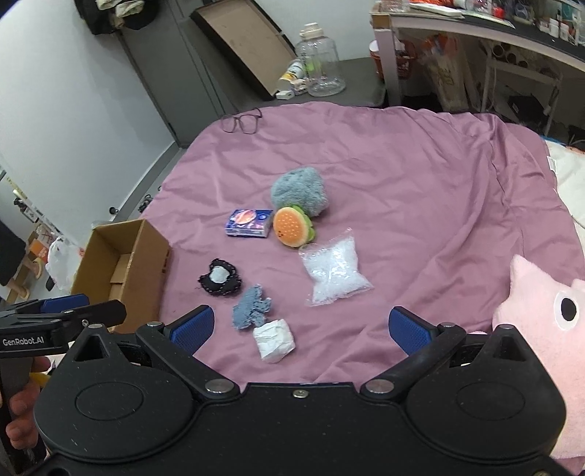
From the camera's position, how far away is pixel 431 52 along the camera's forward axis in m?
0.649

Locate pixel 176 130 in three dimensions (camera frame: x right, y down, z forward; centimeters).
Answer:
(-81.7, -72.9, 156.9)

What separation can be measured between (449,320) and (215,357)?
0.984 ft

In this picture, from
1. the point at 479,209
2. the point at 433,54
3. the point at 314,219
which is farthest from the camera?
the point at 433,54

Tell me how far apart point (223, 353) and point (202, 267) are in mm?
155

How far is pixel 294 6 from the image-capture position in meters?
0.765

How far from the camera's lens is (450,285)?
296 millimetres

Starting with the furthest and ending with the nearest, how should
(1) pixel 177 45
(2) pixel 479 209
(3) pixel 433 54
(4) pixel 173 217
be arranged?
(1) pixel 177 45, (3) pixel 433 54, (4) pixel 173 217, (2) pixel 479 209

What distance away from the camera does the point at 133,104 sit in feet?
4.125

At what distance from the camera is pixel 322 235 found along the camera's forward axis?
39.4 cm

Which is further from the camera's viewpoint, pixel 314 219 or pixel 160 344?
pixel 314 219

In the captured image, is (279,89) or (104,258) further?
(279,89)

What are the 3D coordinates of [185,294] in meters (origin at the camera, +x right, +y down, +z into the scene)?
(-0.184, 0.086, 0.408)

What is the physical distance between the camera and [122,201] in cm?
134.6

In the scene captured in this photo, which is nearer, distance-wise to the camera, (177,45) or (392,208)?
(392,208)

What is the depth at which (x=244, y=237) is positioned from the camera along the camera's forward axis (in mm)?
439

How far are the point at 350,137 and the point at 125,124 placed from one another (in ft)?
4.642

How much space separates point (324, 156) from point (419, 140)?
0.606 ft

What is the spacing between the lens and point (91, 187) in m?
1.143

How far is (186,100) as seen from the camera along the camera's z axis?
133.2 centimetres

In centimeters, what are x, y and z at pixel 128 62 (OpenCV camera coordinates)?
(-101.0, -105.1, 111.5)

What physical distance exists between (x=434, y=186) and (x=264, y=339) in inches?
13.23

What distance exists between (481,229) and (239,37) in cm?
89.2
